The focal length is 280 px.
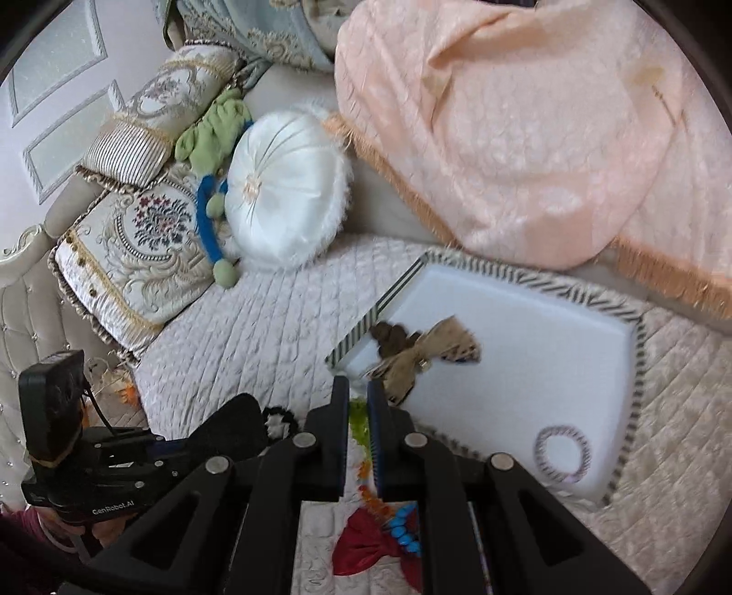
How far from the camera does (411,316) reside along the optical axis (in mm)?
370

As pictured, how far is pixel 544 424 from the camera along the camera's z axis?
0.680ft

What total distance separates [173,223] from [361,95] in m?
0.58

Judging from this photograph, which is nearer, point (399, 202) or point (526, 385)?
point (526, 385)

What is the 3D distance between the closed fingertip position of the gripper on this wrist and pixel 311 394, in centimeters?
22.0

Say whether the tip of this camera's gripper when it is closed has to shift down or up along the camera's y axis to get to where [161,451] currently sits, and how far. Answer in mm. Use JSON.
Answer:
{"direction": "down", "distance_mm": 69}

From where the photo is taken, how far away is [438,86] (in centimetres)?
30.1

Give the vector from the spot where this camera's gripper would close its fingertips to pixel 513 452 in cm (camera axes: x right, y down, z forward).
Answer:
(14.4, 9.1, 7.3)

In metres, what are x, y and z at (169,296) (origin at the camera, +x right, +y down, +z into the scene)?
(-0.466, -0.041, 0.601)

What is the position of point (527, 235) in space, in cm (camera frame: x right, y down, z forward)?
(23.7, -10.5, 31.9)

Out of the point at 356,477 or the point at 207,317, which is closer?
the point at 356,477

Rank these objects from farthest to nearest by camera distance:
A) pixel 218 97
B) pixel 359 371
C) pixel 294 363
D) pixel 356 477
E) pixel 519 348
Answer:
pixel 218 97 > pixel 294 363 > pixel 359 371 > pixel 519 348 > pixel 356 477

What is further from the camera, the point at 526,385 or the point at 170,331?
the point at 170,331

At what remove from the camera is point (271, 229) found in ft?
1.72

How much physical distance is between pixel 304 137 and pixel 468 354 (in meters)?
0.46

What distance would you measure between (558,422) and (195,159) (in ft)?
3.21

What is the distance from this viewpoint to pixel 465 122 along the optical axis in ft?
1.06

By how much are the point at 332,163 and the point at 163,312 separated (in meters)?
0.54

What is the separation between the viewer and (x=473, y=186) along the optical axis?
0.37 m

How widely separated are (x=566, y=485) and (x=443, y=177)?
40.5cm

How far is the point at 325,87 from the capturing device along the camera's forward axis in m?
0.45

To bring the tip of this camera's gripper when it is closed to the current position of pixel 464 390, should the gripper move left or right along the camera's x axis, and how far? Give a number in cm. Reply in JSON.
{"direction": "right", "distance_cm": 11.4}

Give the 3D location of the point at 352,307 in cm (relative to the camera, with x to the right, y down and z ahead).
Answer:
(-0.2, -0.9, 43.2)

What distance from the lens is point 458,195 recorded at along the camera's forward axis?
1.185ft

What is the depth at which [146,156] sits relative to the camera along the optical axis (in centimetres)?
53.7

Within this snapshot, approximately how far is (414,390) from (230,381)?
27.6 centimetres

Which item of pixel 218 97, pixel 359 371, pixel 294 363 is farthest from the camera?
pixel 218 97
